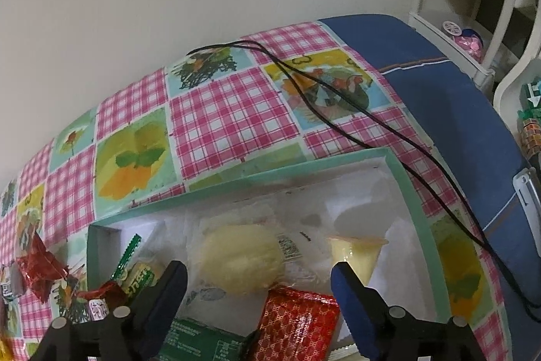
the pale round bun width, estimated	0.057 meters
